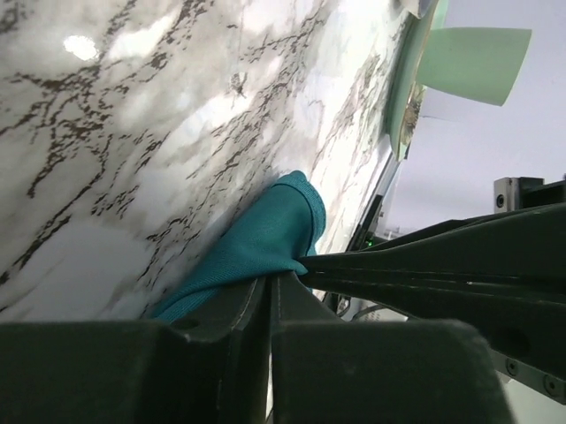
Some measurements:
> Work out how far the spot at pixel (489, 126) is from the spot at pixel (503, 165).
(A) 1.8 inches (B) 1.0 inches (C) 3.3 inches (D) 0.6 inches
C
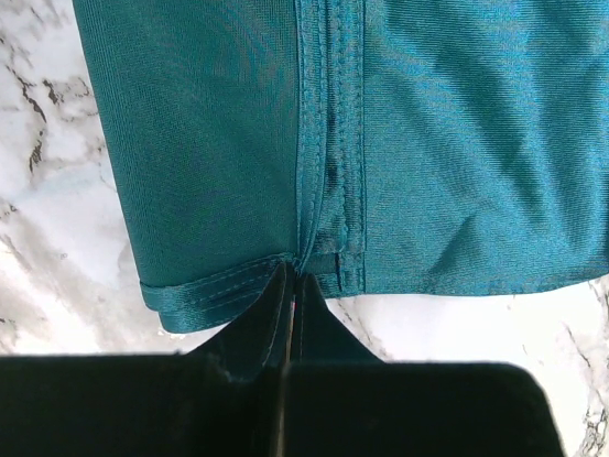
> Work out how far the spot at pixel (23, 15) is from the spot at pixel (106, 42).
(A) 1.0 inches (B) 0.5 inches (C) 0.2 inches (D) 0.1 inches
A
